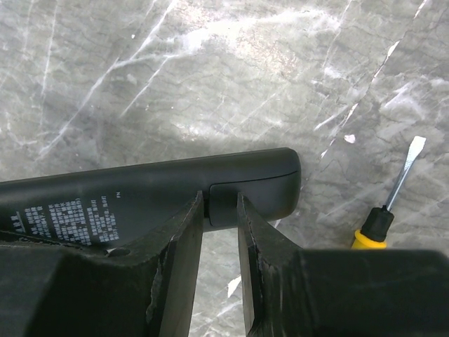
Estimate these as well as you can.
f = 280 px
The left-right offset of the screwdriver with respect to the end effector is 9.4 centimeters right.
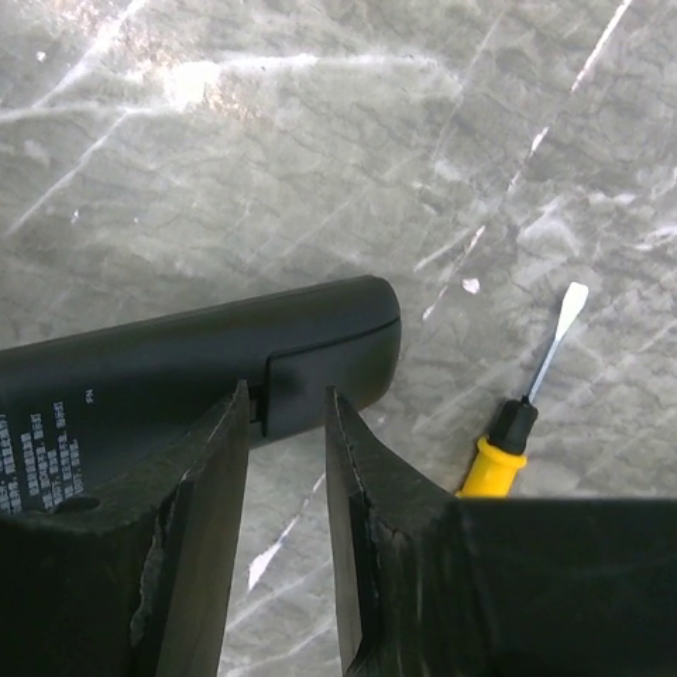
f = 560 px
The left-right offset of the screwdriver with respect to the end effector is 7.9 centimeters right.
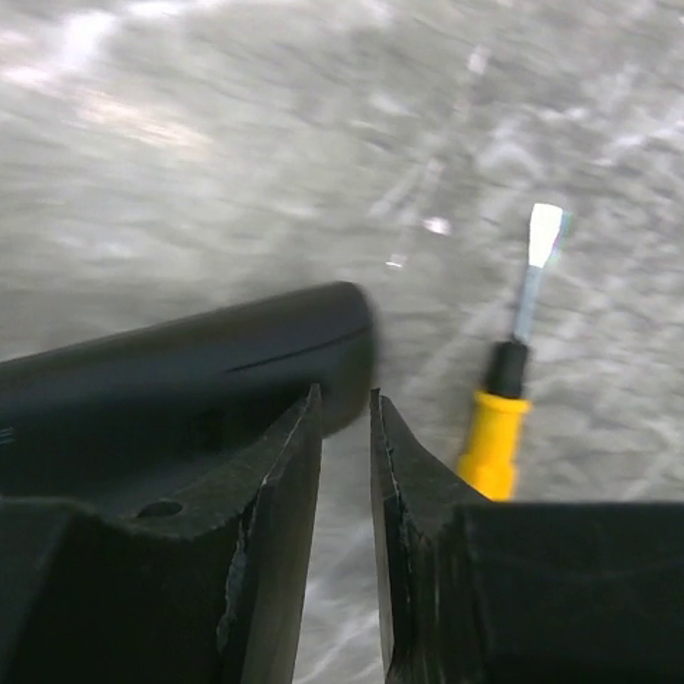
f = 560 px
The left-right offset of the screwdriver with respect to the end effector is 4.9 centimeters right.
